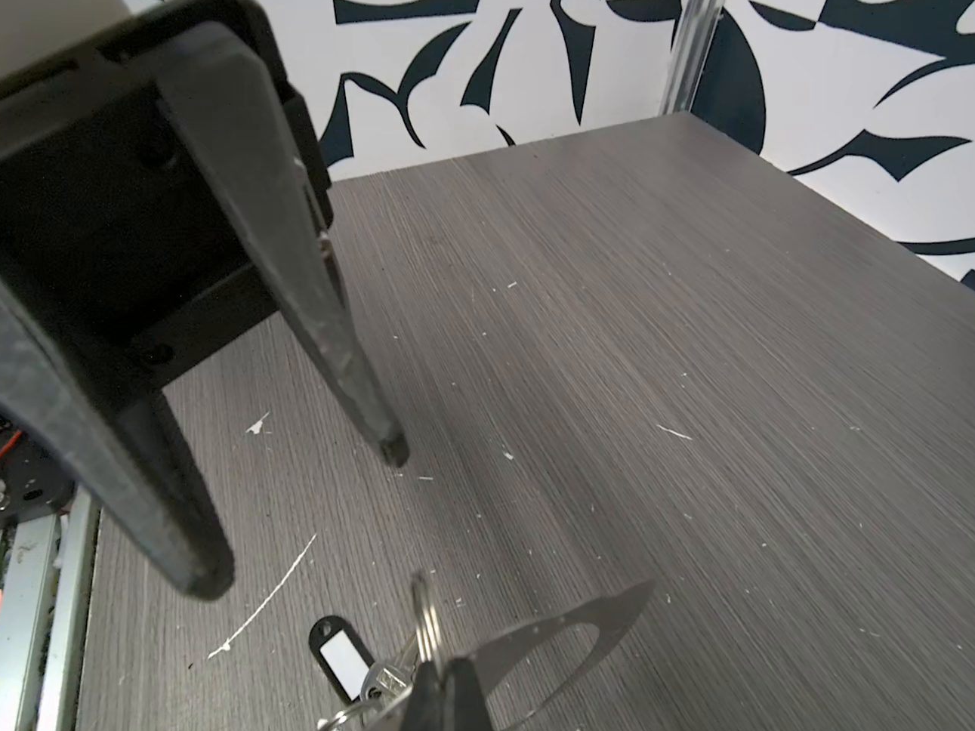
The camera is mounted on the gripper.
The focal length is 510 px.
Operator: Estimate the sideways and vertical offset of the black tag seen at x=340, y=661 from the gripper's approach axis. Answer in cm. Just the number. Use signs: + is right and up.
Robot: (-5.9, -14.5)
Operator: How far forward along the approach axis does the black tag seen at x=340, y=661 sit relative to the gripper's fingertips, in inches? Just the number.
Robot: 4.5
